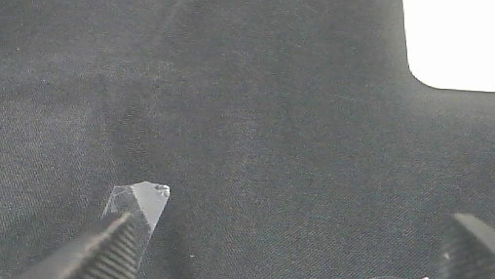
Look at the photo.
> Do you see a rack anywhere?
no
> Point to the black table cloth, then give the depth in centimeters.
x=269, y=83, 49.8 centimetres
